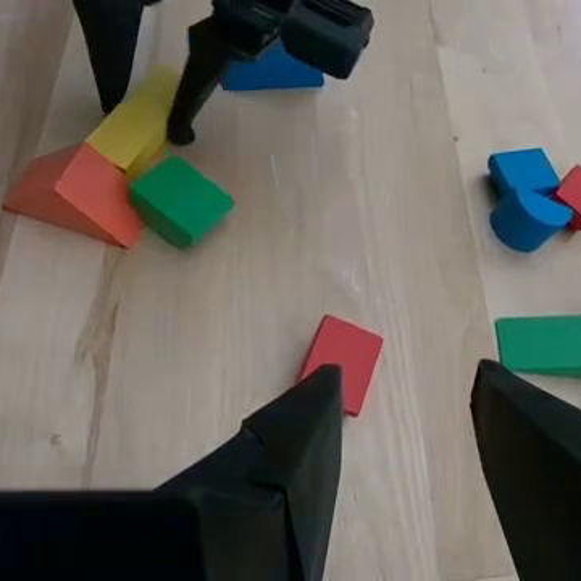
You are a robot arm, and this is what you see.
(1) Does the yellow block at (x=126, y=137) sit sideways between the red block at (x=346, y=346) and the image's left edge?
Solution: Yes
(2) To centre the yellow block at (x=126, y=137), which direction would be productive to pan, left or right?
Solution: Left
(3) Turn this picture through a half turn: is the small green block at (x=181, y=202) then on the right or left of it?
Solution: Right
(4) With a barrier placed midway between the red block at (x=346, y=346) and the small green block at (x=181, y=202), which side of it in the image, right or left, would the arm reach to grab the small green block at (x=181, y=202)?
Solution: Left
(5) Rotating the picture 90 degrees counterclockwise, which would sit farther left, the yellow block at (x=126, y=137) or the red block at (x=346, y=346)?
Solution: The yellow block
